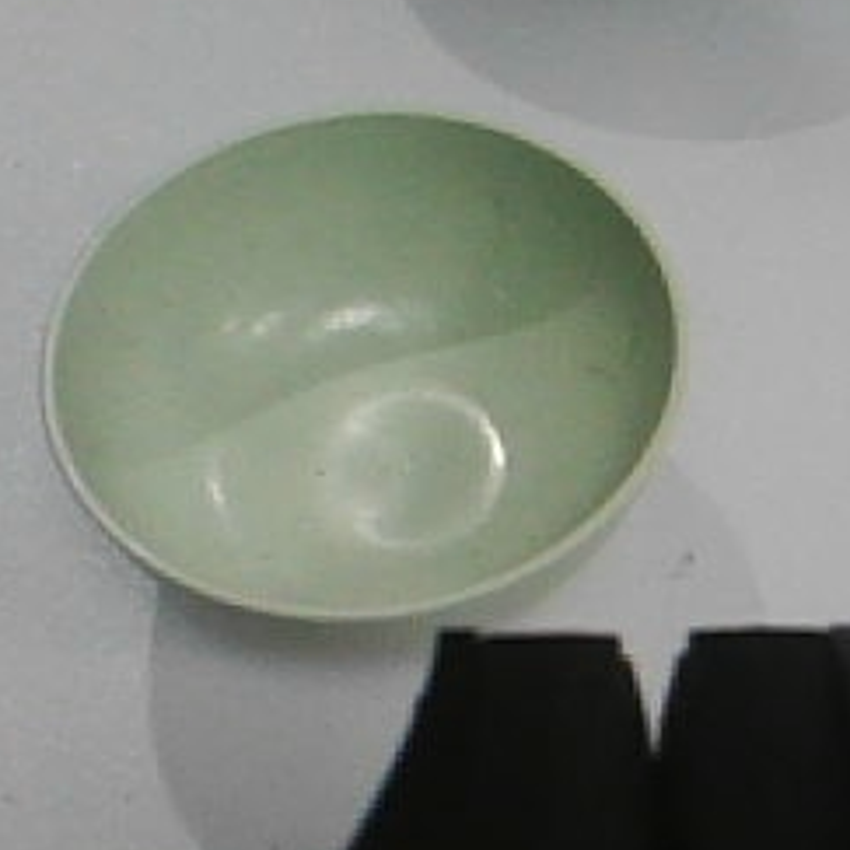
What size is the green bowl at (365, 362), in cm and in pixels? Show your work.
True span: about 13.5 cm
Edges: (47, 365), (676, 365)
Apparent span = 676 - 47 = 629 px
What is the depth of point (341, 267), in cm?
43.9
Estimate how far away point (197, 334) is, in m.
0.425
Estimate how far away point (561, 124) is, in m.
0.488
